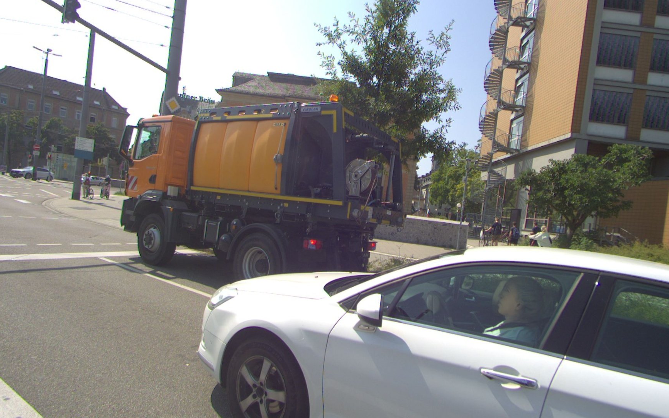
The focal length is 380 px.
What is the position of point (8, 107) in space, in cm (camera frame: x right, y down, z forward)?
(-6175, -1852, 7327)

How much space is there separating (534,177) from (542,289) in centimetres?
2584

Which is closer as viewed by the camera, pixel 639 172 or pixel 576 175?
pixel 639 172

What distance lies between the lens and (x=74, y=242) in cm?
921

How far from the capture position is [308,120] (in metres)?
6.10

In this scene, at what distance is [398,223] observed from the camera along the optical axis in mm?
6792

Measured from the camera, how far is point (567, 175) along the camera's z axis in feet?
76.4

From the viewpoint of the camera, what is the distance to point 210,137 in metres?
6.98

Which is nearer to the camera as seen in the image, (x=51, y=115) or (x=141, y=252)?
(x=141, y=252)

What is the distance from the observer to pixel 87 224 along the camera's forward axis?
1371 centimetres

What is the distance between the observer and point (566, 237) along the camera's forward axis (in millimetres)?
23975

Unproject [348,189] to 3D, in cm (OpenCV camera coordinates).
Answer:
(22, -29, 584)

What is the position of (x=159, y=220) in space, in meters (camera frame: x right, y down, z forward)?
(-3.49, 0.21, 7.64)

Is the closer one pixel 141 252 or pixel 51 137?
pixel 141 252

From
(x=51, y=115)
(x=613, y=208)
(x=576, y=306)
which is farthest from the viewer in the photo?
(x=51, y=115)

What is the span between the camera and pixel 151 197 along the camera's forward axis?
7.84 meters

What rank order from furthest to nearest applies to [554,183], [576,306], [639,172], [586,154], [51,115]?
[51,115] > [554,183] > [586,154] > [639,172] > [576,306]

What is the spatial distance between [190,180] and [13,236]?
4617mm

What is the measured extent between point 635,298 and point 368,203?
4212 millimetres

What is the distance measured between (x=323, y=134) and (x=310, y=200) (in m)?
1.28

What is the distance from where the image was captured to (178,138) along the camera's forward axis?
25.9ft

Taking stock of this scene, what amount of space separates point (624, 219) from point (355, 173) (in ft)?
86.4

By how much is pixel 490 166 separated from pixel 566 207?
11.0 metres
